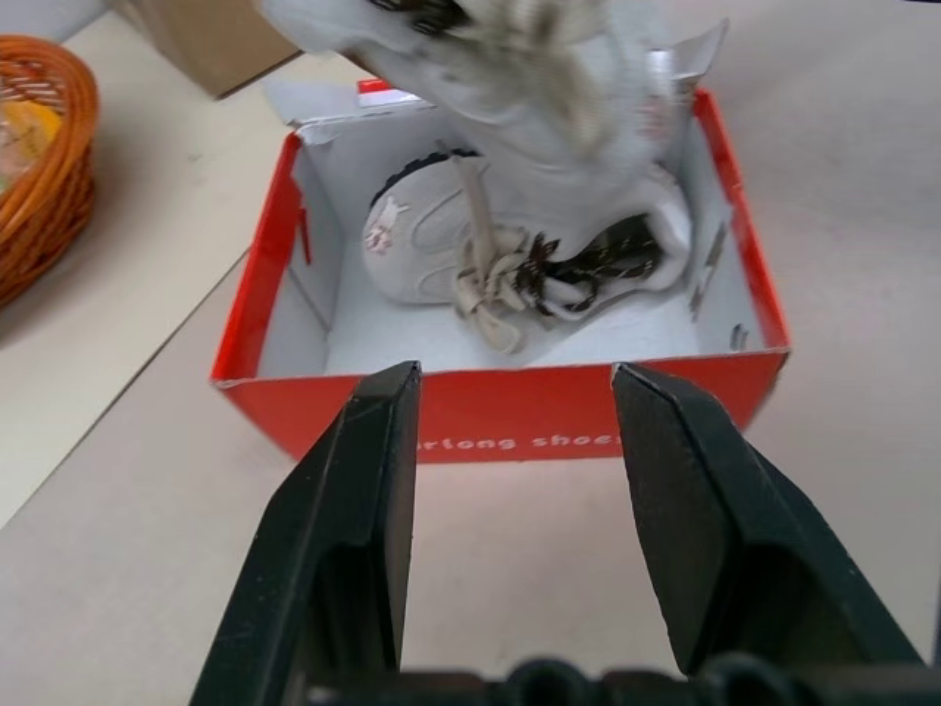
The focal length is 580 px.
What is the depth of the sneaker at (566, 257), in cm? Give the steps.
Actual span ≈ 15.1 cm
Edges: (363, 245), (686, 265)
Span in the image = √((686 - 363)² + (265 - 245)²) = 324 px
Distance = focal length × actual span / span in the image = 580 × 15.1 / 324 = 27.0 cm
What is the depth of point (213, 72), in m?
0.44
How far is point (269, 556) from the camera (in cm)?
6.1
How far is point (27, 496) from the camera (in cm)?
28.5
